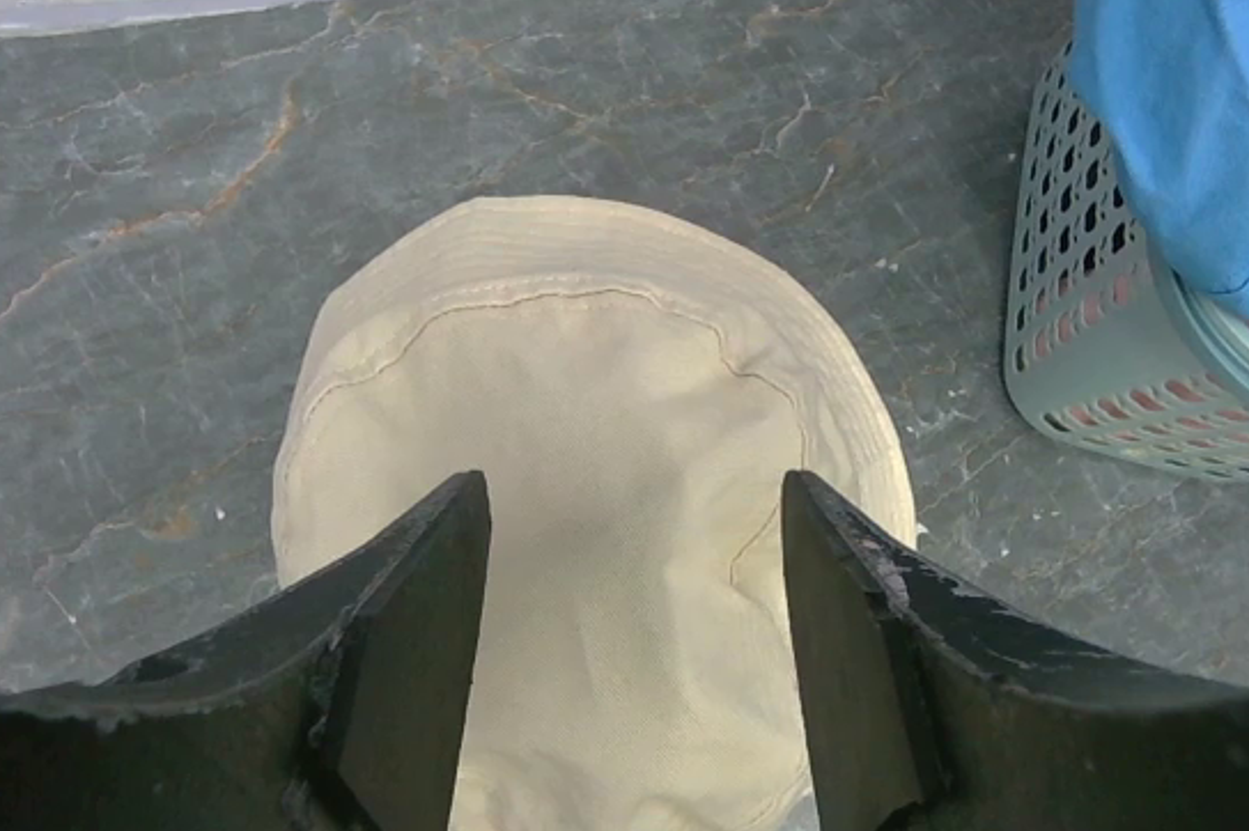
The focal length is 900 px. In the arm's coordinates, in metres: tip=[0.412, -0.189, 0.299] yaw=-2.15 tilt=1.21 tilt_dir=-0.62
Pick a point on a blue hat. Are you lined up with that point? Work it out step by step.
Blue hat: pixel (1220, 1)
Spot straight below the gripper: (562, 608)
Error right in the picture: about 0.172 m
Error up in the picture: about 0.150 m
Picture right, in the arm's axes = (cos(yaw), sin(yaw)) = (cos(-2.15), sin(-2.15)) = (-0.547, -0.837)
Picture up, in the arm's axes = (-sin(yaw), cos(yaw)) = (0.837, -0.547)
Move = error right * picture right + error up * picture up = 0.172 * (-0.547, -0.837) + 0.150 * (0.837, -0.547) = (0.031, -0.226) m
New position = tip + move = (0.412, -0.189) + (0.031, -0.226) = (0.443, -0.415) m
Length of the move = sqrt(0.031^2 + (-0.226)^2) = 0.228 m
Lined up (within 0.02 m)? 0.228 >= 0.02, so no
